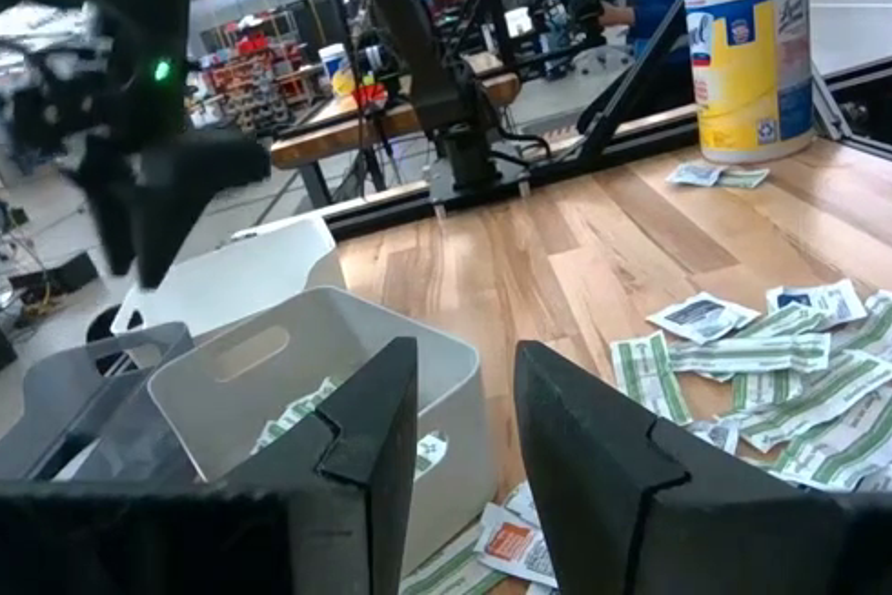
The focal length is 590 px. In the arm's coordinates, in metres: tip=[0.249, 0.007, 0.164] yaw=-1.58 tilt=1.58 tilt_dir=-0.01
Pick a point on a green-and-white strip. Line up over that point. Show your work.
Green-and-white strip: pixel (860, 373)
Where the gripper would land: below the image
Offset right in the image ≈ 0.173 m
Offset up in the image ≈ 0.165 m
Image right, in the arm's axes = (cos(yaw), sin(yaw)) = (cos(-1.58), sin(-1.58)) = (-0.009, -1.000)
Image up, in the arm's axes = (-sin(yaw), cos(yaw)) = (1.000, -0.009)
Move = offset right · image right + offset up · image up = 0.173 · (-0.009, -1.000) + 0.165 · (1.000, -0.009) = (0.163, -0.174) m
Target = tip + move = (0.249, 0.007) + (0.163, -0.174) = (0.412, -0.167) m
Length of the move = √(0.163² + (-0.174)²) = 0.238 m
Lined up to begin with (within 0.02 m)? 0.238 ≥ 0.02, so no
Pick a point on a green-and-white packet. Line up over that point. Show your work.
Green-and-white packet: pixel (847, 448)
Where the gripper would land: below the image
Offset right in the image ≈ 0.140 m
Offset up in the image ≈ 0.122 m
Image right, in the arm's axes = (cos(yaw), sin(yaw)) = (cos(-1.58), sin(-1.58)) = (-0.009, -1.000)
Image up, in the arm's axes = (-sin(yaw), cos(yaw)) = (1.000, -0.009)
Move = offset right · image right + offset up · image up = 0.140 · (-0.009, -1.000) + 0.122 · (1.000, -0.009) = (0.121, -0.141) m
Target = tip + move = (0.249, 0.007) + (0.121, -0.141) = (0.370, -0.134) m
Length of the move = √(0.121² + (-0.141)²) = 0.186 m
Lined up to begin with (within 0.02 m)? 0.186 ≥ 0.02, so no
